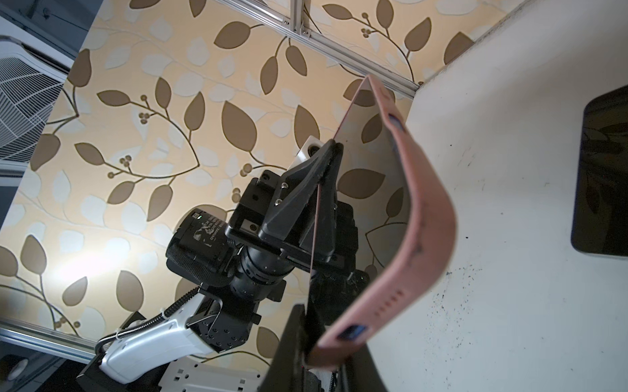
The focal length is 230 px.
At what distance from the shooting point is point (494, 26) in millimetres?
436

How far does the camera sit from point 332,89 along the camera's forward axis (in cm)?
73.0

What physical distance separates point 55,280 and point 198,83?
64.4cm

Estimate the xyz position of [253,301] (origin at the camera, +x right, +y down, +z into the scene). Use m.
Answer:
(-0.068, 0.113, 0.264)

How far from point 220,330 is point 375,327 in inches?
10.28

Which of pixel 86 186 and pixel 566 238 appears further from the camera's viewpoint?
pixel 86 186

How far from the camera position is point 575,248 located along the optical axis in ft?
0.629

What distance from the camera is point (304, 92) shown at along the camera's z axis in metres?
0.720

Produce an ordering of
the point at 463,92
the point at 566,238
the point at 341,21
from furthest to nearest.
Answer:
the point at 341,21, the point at 463,92, the point at 566,238

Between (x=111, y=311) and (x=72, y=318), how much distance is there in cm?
9.8

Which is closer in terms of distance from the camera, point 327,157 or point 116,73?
point 327,157

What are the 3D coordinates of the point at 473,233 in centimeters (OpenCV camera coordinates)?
(22.3, 4.9, 30.7)

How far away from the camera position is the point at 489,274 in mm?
265

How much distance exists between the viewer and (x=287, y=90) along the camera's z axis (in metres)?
0.714

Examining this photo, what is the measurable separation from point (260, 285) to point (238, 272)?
29 mm

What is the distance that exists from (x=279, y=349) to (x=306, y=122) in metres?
0.703

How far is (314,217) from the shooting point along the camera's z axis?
0.583ft

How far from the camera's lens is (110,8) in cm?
65.7

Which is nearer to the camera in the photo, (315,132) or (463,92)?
(463,92)

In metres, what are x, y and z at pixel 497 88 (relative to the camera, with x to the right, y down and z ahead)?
(0.305, -0.168, 0.358)

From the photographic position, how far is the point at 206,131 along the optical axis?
2.259 feet

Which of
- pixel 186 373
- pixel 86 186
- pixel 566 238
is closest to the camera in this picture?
pixel 566 238

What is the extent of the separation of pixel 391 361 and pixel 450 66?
24.40 inches
